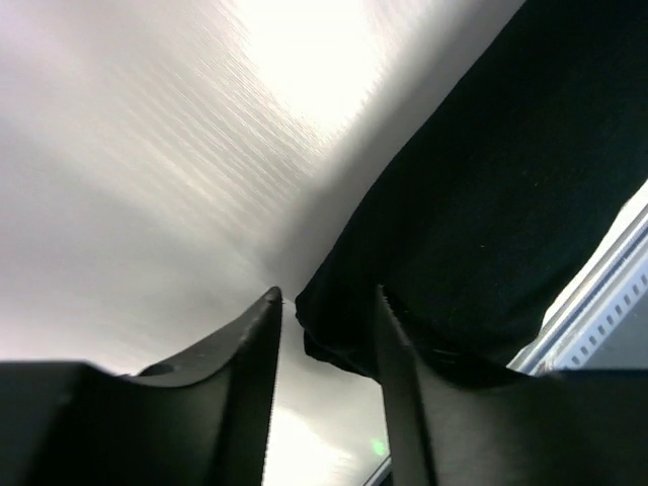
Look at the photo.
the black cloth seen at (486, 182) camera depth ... 152 millimeters.
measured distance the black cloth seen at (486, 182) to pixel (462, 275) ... 37 millimeters.
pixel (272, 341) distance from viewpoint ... 129 millimeters.
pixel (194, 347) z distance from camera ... 91 millimeters.
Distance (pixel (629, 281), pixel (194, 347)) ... 358 millimeters.
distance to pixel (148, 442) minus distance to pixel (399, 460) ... -51 millimeters.
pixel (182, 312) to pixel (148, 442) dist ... 121 millimeters.
